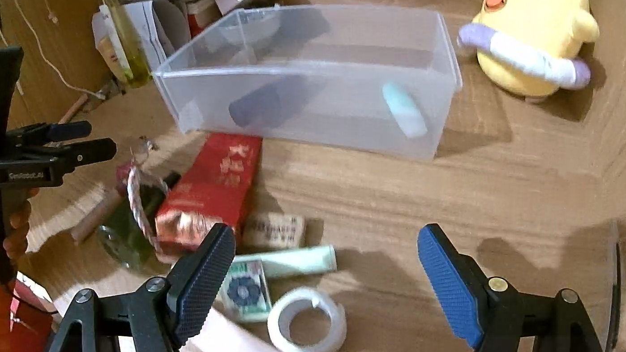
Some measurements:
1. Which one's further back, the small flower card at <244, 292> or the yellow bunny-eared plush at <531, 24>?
the yellow bunny-eared plush
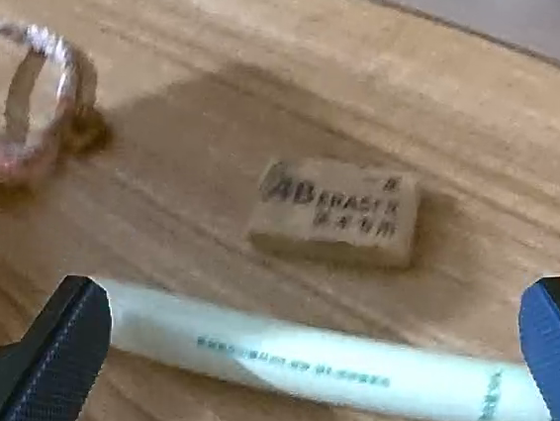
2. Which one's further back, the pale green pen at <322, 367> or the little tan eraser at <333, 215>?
the little tan eraser
